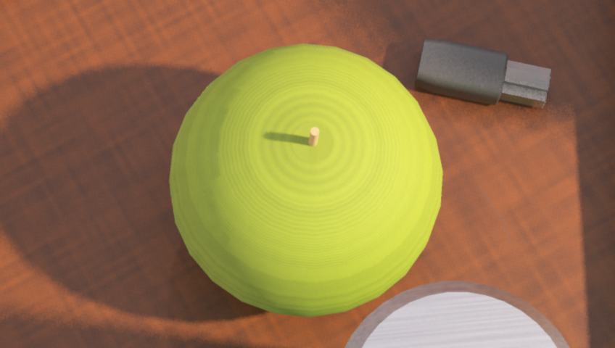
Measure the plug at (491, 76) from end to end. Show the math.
Actual size ~ 4.3 cm
Edge pixels: (419, 61), (548, 89)
Apparent size = sqrt((548 - 419)**2 + (89 - 61)**2) = 132 px
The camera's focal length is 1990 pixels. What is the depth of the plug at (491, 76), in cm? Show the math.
Depth = focal length * actual size / apparent size = 1990 * 4.3 / 132 = 64.8 cm
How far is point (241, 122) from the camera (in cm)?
57.6
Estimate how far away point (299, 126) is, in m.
0.572
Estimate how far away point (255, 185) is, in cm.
57.0
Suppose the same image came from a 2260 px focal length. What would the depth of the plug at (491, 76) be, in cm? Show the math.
Depth = focal length * actual size / apparent size = 2260 * 4.3 / 132 = 73.6 cm
